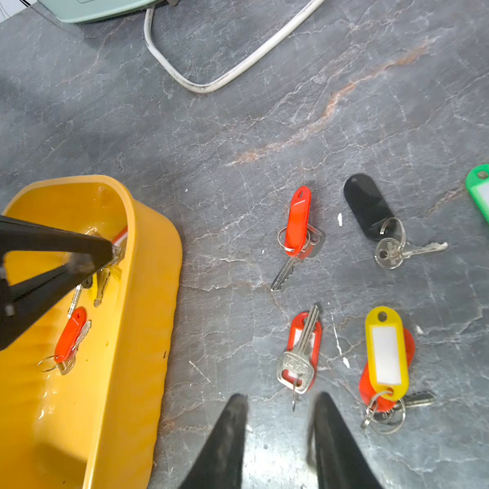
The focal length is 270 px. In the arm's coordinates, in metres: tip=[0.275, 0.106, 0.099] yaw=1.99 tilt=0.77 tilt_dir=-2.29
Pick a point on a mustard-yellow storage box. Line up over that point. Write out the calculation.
Mustard-yellow storage box: at (146, 296)
Where the gripper would land: (334, 356)
Offset right in the picture: about -0.118 m
Offset up in the picture: about 0.035 m
Picture right, in the arm's axes = (cos(yaw), sin(yaw)) = (cos(1.99), sin(1.99)) = (-0.407, 0.913)
Picture up, in the arm's axes = (-sin(yaw), cos(yaw)) = (-0.913, -0.407)
Move = offset right * picture right + offset up * picture up = -0.118 * (-0.407, 0.913) + 0.035 * (-0.913, -0.407) = (0.016, -0.122) m
Target = tip + move = (0.275, 0.106) + (0.016, -0.122) = (0.291, -0.016) m
Length of the move = sqrt(0.016^2 + (-0.122)^2) = 0.123 m
Already lined up (within 0.02 m)? 0.123 >= 0.02, so no
